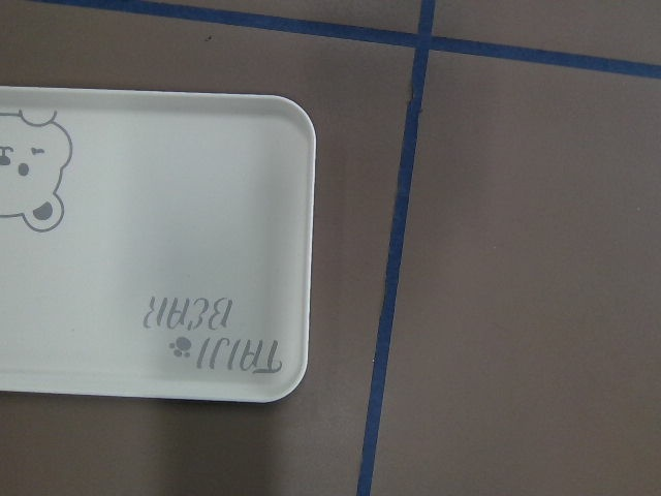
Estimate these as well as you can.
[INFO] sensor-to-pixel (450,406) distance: 14.2in.
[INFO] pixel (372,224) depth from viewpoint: 14.1in.
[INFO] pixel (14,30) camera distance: 14.0in.
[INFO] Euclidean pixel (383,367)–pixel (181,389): 6.0in.
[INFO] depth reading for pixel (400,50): 14.0in.
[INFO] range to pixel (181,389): 14.1in.
